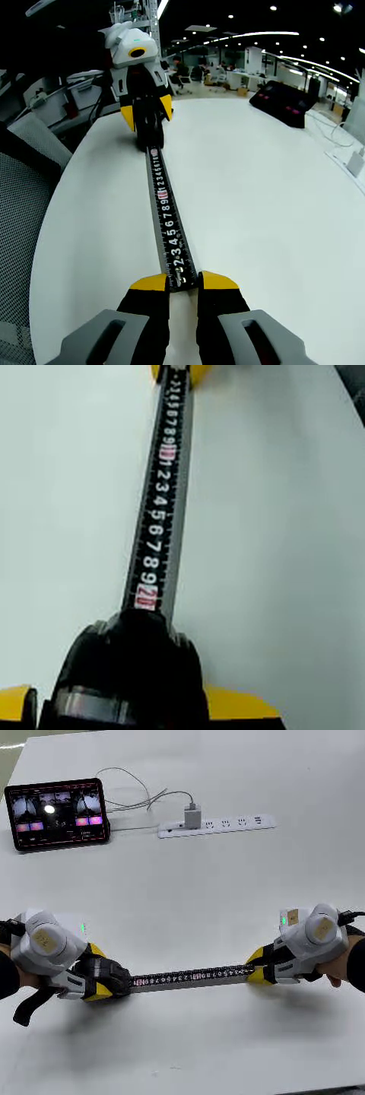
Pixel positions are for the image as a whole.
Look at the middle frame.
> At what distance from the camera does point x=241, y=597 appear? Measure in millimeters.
194
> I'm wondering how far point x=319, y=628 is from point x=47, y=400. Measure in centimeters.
27
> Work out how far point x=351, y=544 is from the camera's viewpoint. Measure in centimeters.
22
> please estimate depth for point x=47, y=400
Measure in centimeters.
25
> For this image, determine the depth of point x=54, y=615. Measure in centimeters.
17
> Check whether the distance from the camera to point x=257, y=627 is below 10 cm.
No
